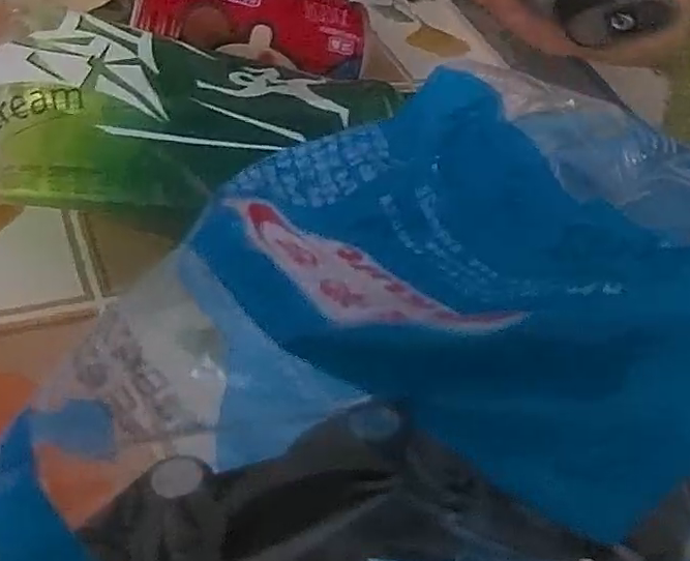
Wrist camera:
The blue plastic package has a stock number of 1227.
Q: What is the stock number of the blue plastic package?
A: The stock number of the blue plastic package is 1227.
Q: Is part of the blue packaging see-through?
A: Yes, partly clear.
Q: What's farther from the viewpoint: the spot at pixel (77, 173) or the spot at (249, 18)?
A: The spot at (249, 18)
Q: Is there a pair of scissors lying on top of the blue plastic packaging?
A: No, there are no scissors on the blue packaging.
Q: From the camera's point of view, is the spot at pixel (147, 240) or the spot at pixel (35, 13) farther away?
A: The spot at pixel (147, 240)
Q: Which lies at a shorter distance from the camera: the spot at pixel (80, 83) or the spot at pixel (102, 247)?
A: The spot at pixel (80, 83)
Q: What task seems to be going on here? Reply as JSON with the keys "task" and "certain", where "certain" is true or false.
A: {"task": "handling or picking up packaged items", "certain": false}
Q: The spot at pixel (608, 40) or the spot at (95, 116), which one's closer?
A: The spot at (95, 116)
